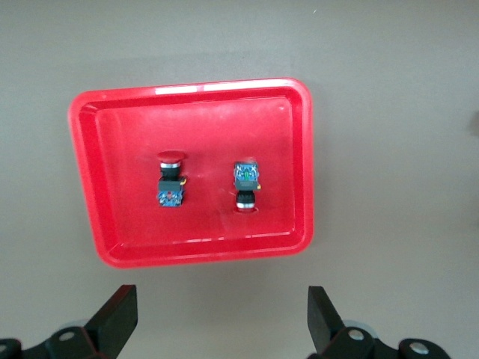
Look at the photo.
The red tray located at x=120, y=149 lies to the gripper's left.
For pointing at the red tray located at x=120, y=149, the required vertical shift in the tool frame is up.
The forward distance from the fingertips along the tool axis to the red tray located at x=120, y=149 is 27 centimetres.
